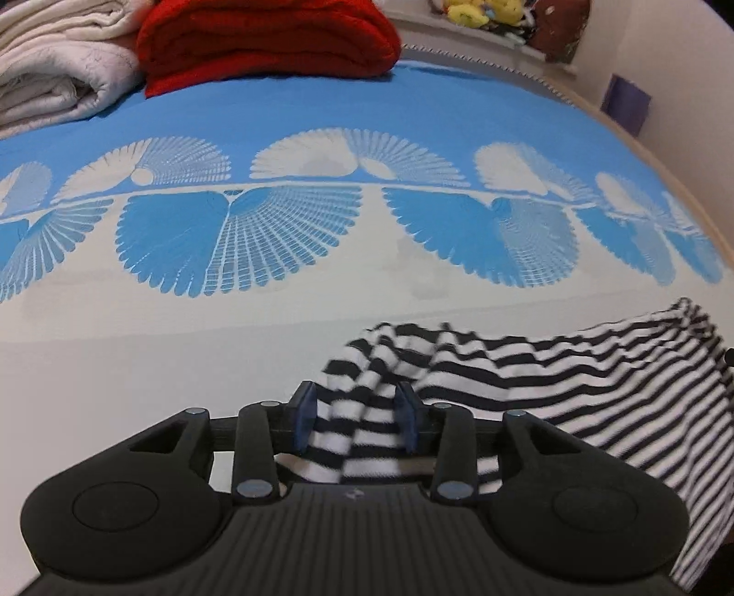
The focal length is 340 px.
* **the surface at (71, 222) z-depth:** 28.1 cm
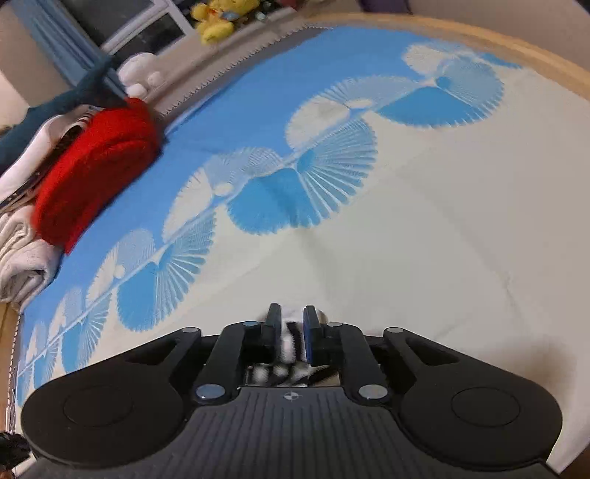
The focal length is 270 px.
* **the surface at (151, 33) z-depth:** 131.5 cm
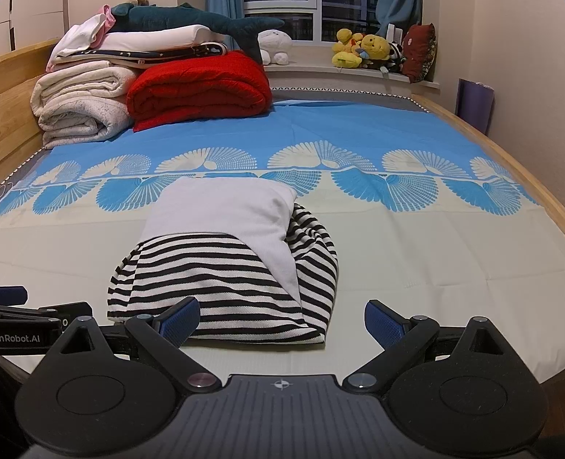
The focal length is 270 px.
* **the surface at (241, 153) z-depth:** 72.4 cm
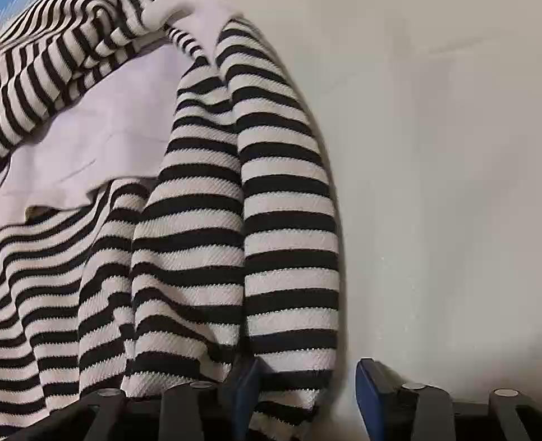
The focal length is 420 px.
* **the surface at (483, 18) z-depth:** 21.7 cm
